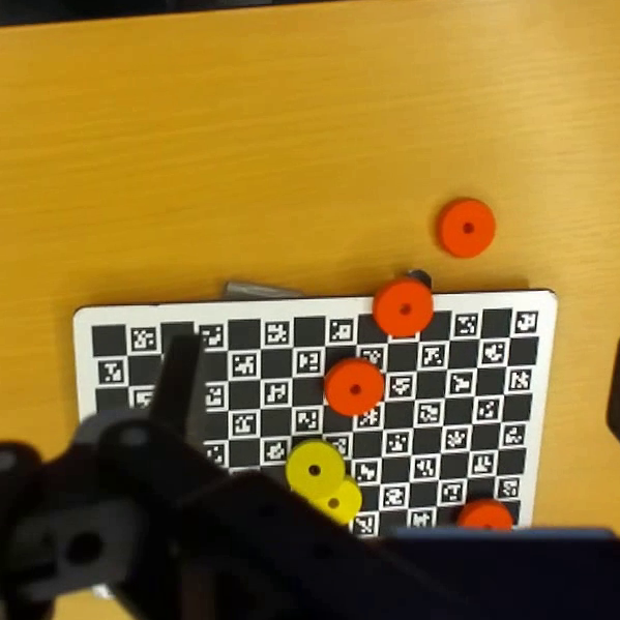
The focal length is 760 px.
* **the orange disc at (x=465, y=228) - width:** 37 millimetres
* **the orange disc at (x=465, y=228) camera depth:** 480 millimetres
